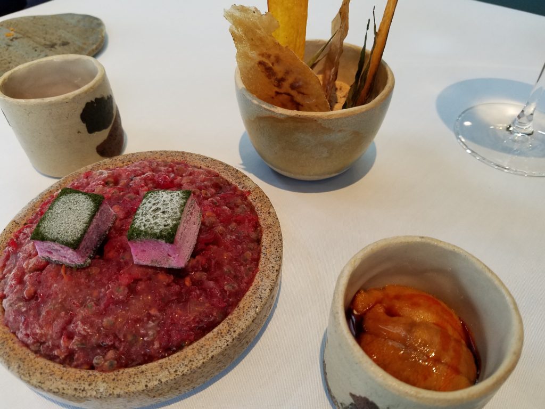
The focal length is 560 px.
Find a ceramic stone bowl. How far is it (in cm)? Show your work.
Position in the image: (315, 129)
Opposite edges: (253, 145), (390, 97)
Size in pixels = √((390 − 253)² + (145 − 97)²) = 145 px
Real size ≈ 9.4 cm
Depth = focal length × real size ÷ size in pixels = 560 × 9.4 ÷ 145 = 36.3 cm
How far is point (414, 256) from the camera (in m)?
0.286
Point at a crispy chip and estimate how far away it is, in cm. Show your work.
Position in the image: (272, 63)
Opposite edges: (228, 9), (311, 110)
Size in pixels = √((311 − 228)² + (110 − 9)²) = 131 px
Real size ≈ 7.9 cm
Depth = focal length × real size ÷ size in pixels = 560 × 7.9 ÷ 131 = 33.8 cm
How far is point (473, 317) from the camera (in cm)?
28.2
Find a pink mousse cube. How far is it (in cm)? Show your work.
Position in the image: (73, 228)
Opposite edges: (43, 257), (102, 196)
Size in pixels = √((102 − 43)² + (257 − 196)²) = 85 px
Real size ≈ 4.4 cm
Depth = focal length × real size ÷ size in pixels = 560 × 4.4 ÷ 85 = 29.0 cm
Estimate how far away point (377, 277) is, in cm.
29.4
